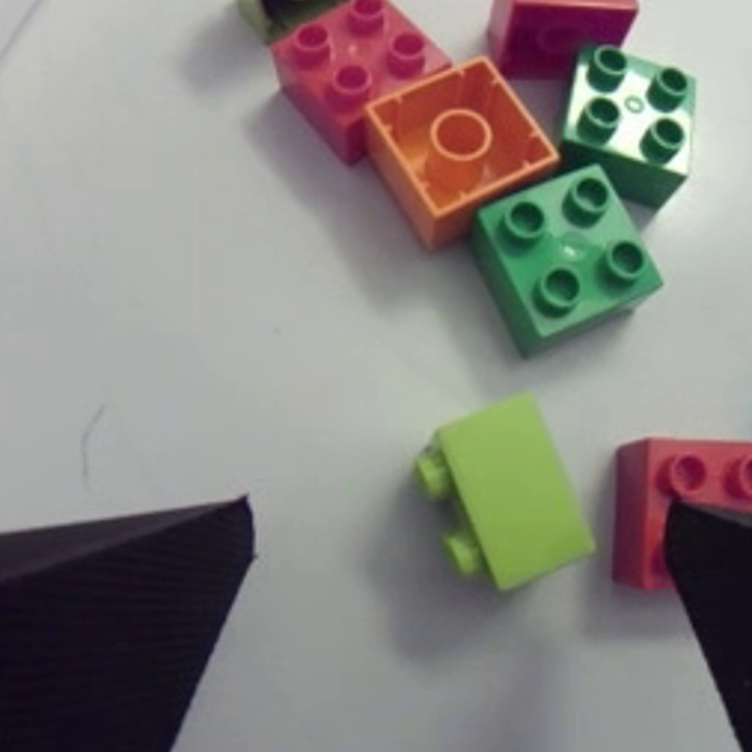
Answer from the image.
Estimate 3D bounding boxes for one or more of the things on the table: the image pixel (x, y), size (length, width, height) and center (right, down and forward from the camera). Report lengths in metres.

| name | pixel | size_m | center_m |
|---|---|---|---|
| orange toy block | [447, 144] | [0.037, 0.037, 0.025] | [0.017, -0.049, 0.147] |

